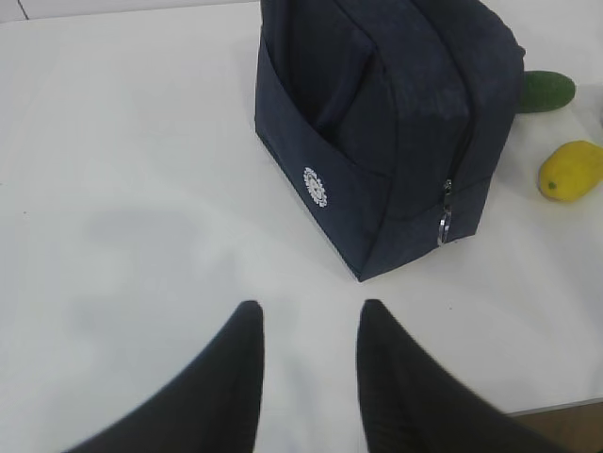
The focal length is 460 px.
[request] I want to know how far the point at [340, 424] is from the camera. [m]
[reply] 0.331 metres
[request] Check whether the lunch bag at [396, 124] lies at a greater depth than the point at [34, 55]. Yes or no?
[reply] no
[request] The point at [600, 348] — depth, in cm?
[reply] 37.1 centimetres
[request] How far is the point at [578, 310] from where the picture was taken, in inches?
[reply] 15.4 inches
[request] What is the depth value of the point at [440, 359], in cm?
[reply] 36.2 centimetres
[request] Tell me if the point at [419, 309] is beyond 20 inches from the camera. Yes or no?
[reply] no
